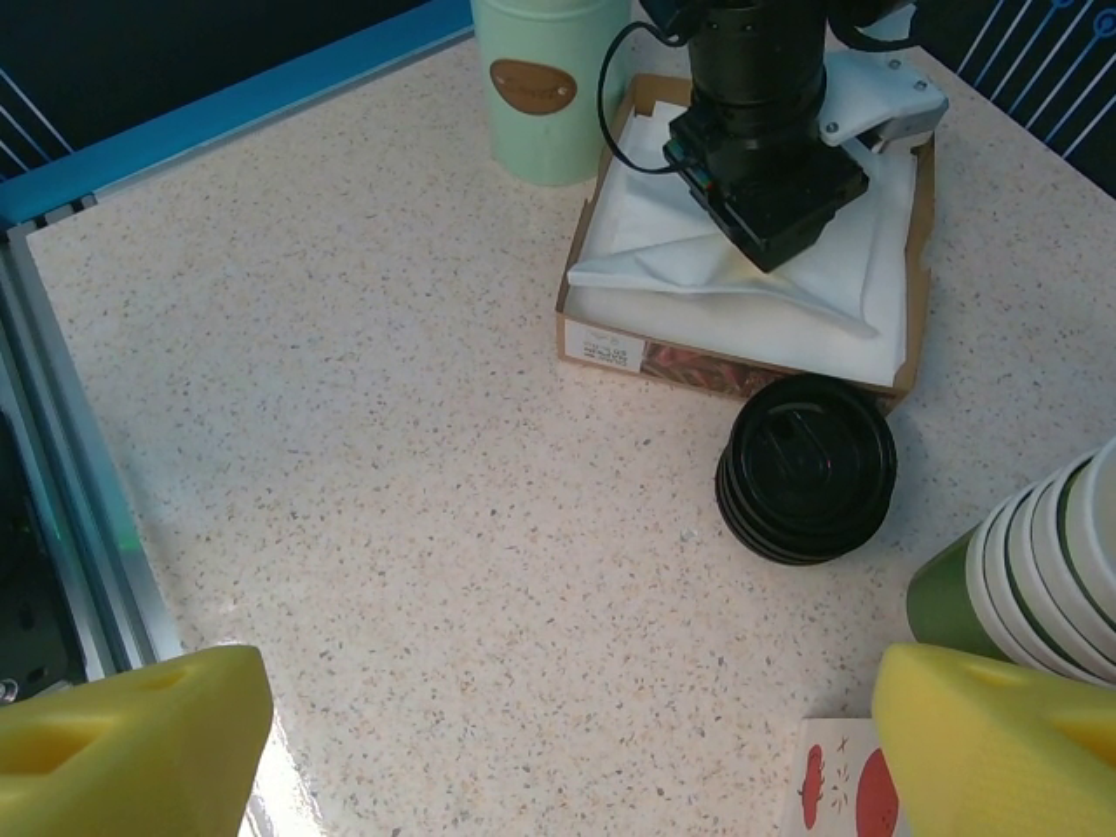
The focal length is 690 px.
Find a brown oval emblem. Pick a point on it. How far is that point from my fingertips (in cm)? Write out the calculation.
Where the fingertips would meet: pixel (570, 679), depth ≈ 9.3 cm
Brown oval emblem: pixel (536, 88), depth ≈ 44.2 cm
Forward = object depth - fingertip depth = 44.2 - 9.3 = 34.9 cm
Right of the fingertips ≈ -1.7 cm
Down from the fingertips ≈ -25.4 cm
Straight-line distance = √(forward² + right² + down²) = √(34.9² + (-1.7)² + (-25.4)²) = 43.2 cm
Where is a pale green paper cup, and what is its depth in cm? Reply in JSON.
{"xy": [544, 47], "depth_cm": 41.7}
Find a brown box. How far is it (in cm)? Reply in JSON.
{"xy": [618, 349], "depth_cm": 42.1}
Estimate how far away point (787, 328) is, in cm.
43.6
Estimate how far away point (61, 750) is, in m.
0.072
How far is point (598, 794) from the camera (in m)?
0.351
